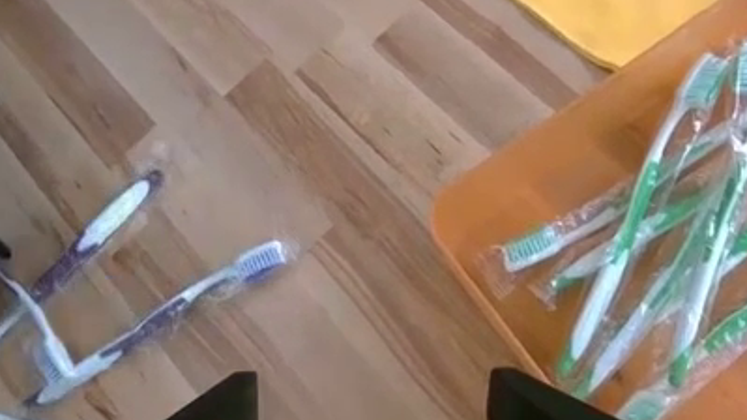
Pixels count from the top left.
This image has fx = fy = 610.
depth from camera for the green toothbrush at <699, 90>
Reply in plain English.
Estimated at 30.9 centimetres.
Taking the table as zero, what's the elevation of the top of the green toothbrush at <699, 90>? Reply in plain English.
Its top is 3.1 centimetres up.
